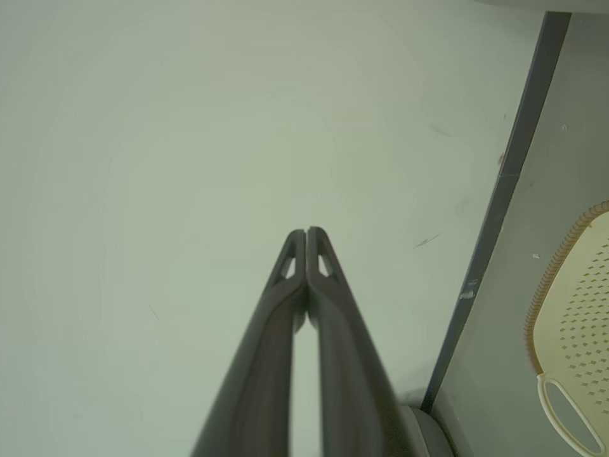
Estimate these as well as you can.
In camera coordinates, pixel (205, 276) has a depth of 64 centimeters.
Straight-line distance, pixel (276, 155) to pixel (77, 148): 31 centimeters.
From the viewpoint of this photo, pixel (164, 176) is 51 centimeters away.
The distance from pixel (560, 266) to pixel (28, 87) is 74 centimeters.
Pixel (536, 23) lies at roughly 46 centimeters from the camera.
